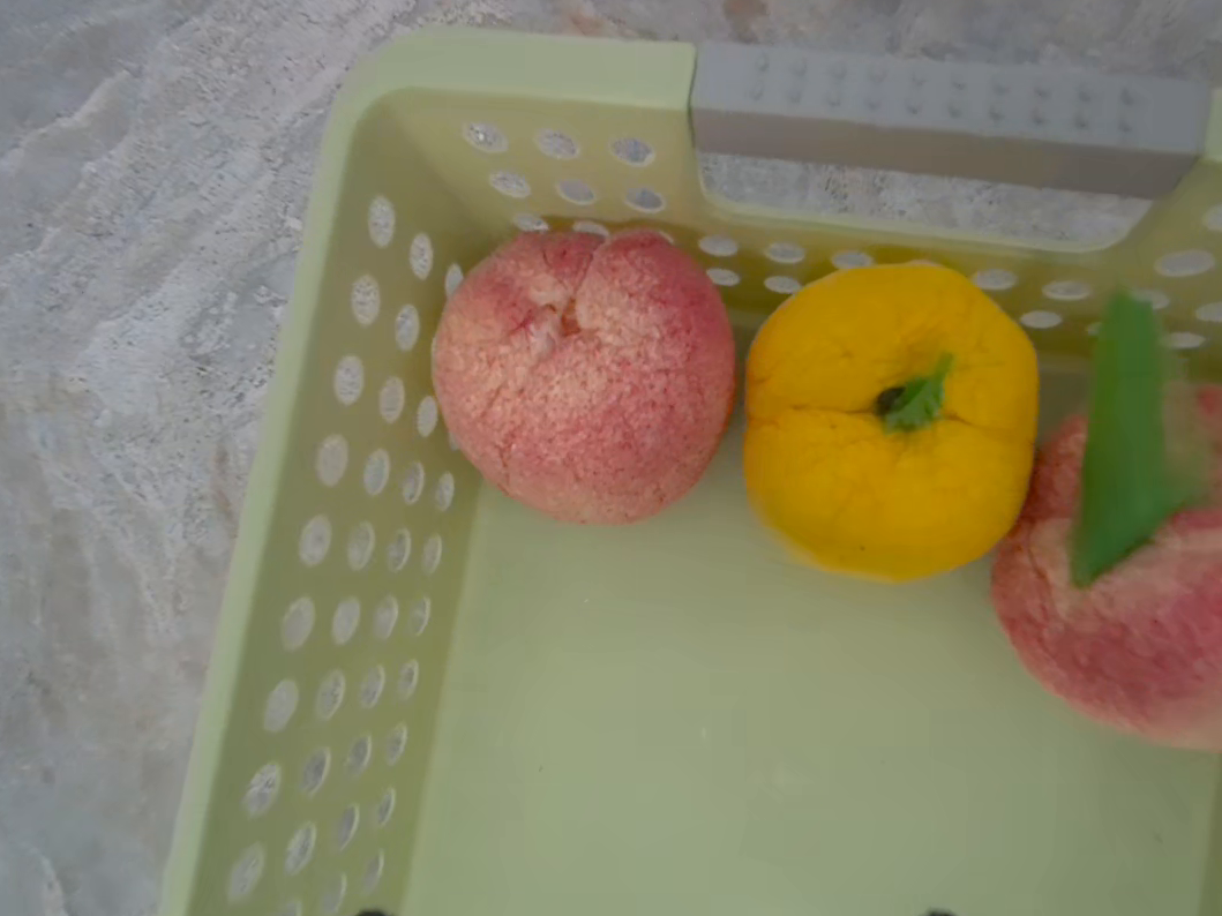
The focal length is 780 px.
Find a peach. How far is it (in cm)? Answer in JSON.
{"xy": [583, 345], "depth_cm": 16.0}
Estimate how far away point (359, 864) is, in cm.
18.5
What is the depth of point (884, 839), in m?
0.198
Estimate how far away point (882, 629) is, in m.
0.201
